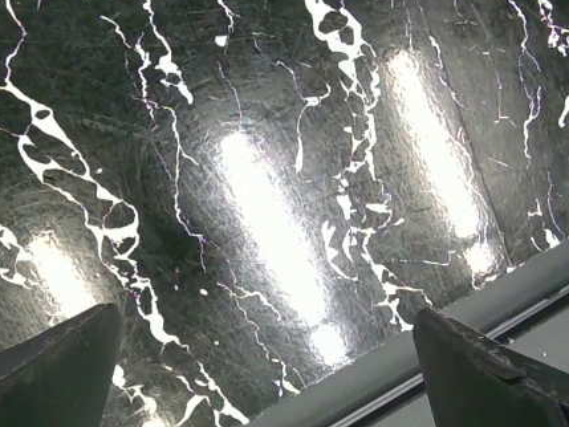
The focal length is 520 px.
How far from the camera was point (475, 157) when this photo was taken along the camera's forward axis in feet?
1.036

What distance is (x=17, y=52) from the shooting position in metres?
0.250

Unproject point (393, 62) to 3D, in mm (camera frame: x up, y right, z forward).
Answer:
(84, 61, 298)

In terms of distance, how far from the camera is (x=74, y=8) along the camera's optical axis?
0.255 m

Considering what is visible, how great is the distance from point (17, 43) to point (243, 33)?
0.361ft

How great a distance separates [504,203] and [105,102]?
0.786ft

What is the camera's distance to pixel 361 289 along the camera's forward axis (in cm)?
30.3

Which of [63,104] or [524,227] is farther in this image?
[524,227]

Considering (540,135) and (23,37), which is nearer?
(23,37)

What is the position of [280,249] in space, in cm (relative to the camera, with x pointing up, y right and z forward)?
(-2.1, -0.2, 29.0)

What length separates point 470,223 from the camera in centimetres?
31.8

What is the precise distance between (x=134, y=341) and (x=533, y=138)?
0.875 ft

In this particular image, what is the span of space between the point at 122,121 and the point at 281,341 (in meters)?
0.148

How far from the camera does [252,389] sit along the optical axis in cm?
29.1

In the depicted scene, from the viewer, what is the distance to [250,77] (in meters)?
0.279

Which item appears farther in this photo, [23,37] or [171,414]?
[171,414]

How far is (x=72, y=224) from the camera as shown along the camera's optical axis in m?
0.261

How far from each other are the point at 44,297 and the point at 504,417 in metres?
0.235

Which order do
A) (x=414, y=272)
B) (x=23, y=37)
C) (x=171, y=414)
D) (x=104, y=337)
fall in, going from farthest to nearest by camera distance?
(x=414, y=272)
(x=171, y=414)
(x=23, y=37)
(x=104, y=337)

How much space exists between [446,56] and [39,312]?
0.265 metres

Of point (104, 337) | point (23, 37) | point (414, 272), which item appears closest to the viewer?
point (104, 337)

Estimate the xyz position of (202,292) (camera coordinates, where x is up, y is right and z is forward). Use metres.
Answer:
(-0.043, -0.045, 0.280)

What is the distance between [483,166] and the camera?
31.8cm
